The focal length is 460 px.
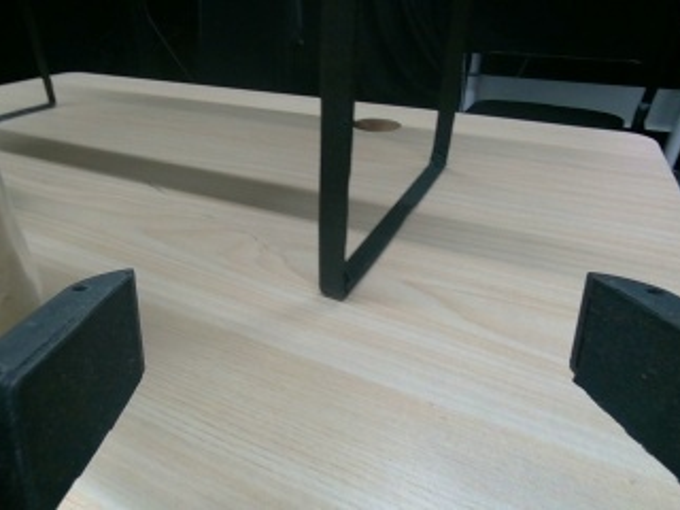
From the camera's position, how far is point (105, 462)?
0.09 meters

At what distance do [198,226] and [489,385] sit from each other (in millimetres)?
122

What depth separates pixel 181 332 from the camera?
0.12 metres

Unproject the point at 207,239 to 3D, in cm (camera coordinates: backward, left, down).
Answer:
(-17.1, 5.0, -0.6)

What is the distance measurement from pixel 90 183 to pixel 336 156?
157mm

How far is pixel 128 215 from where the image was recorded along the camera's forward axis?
7.38 inches

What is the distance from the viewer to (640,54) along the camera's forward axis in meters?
0.64

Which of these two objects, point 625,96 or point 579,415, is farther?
point 625,96

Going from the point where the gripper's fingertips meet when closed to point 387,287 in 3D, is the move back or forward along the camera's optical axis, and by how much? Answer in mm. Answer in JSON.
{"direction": "forward", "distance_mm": 35}

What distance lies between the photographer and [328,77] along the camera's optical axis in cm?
10.7

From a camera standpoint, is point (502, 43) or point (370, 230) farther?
point (502, 43)

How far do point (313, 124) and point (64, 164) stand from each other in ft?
0.51

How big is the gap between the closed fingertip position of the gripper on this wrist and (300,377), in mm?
26

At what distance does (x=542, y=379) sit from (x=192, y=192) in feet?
0.53

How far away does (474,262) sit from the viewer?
0.16 metres

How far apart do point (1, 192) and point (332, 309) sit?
0.288 feet

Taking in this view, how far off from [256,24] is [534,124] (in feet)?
3.53

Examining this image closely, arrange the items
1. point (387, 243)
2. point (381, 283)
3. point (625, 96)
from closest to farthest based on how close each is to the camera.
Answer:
1. point (381, 283)
2. point (387, 243)
3. point (625, 96)

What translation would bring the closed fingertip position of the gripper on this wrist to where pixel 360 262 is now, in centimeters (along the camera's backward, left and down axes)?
(-4.4, -0.5, -0.4)

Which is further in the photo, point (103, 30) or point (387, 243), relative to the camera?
point (103, 30)

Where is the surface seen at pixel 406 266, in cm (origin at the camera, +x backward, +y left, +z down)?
(-15.9, -2.3, 0.4)

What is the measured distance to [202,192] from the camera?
8.24 inches

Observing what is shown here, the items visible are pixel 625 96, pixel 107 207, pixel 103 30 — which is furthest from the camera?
pixel 103 30

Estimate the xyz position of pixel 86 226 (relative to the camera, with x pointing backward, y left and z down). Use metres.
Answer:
(-0.178, 0.101, -0.011)

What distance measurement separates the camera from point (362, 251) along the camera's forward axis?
0.533 ft

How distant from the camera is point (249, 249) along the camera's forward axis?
166 millimetres

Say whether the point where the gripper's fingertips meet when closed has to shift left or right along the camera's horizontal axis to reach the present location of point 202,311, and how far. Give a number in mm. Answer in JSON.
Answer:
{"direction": "left", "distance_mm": 42}
